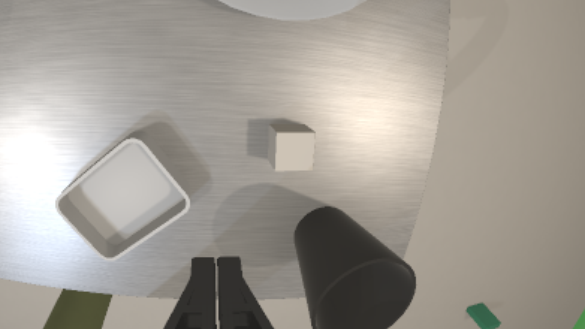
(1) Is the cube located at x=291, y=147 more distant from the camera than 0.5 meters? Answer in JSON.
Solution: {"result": false}
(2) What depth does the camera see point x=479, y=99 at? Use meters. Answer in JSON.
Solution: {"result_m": 1.331}
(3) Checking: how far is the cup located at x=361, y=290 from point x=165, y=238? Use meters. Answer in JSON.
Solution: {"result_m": 0.182}
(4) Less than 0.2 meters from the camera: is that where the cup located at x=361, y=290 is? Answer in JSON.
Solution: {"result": false}
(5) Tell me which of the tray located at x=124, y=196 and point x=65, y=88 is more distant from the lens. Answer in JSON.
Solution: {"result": "tray located at x=124, y=196"}
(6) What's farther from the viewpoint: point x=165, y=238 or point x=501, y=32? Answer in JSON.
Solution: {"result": "point x=501, y=32"}
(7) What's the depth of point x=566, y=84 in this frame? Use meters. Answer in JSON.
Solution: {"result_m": 1.495}
